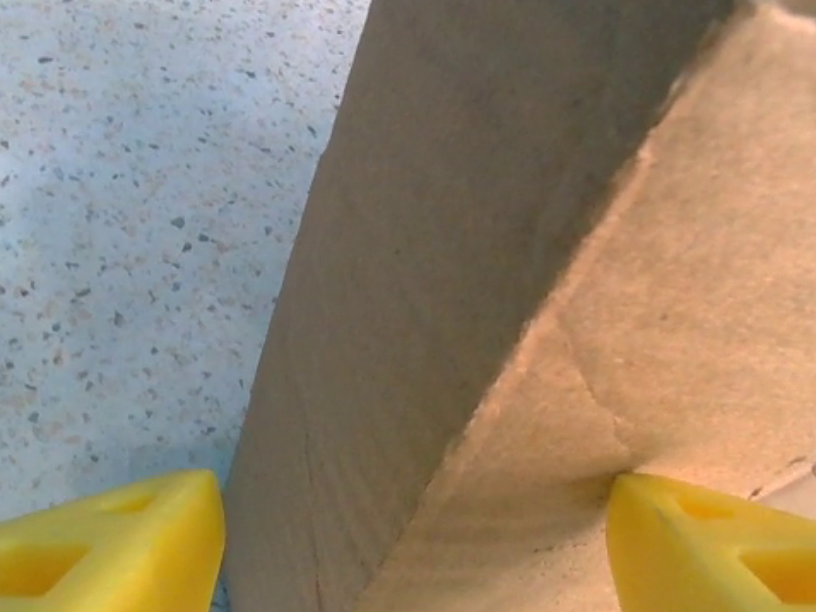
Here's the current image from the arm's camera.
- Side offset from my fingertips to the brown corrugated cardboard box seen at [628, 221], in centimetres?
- Right by 1.9 cm
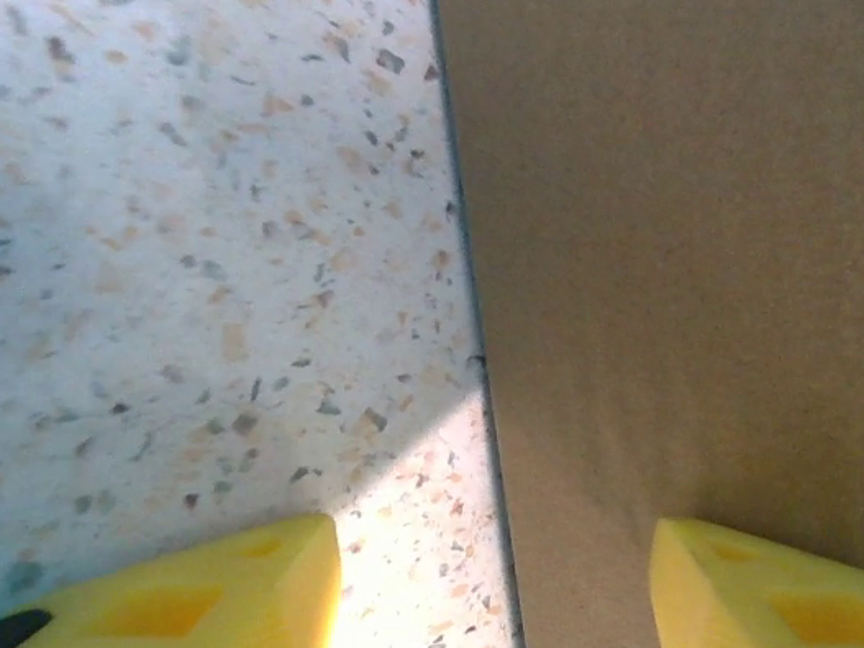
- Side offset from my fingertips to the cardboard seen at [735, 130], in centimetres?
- Right by 2.9 cm
